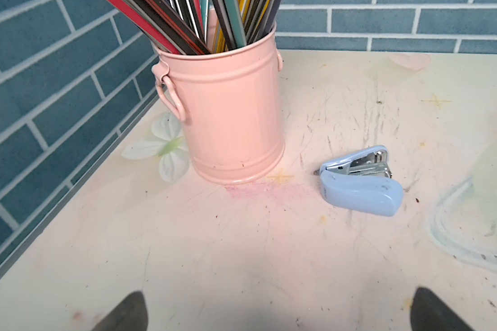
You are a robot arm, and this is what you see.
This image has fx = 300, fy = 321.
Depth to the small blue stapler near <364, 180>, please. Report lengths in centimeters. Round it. Roughly 23 cm from the viewpoint.
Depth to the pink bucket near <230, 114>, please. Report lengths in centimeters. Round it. Roughly 23 cm from the viewpoint.
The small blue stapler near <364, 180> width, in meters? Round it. About 0.05 m.
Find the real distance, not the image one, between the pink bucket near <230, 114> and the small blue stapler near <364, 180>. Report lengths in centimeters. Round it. Roughly 11 cm in a straight line.
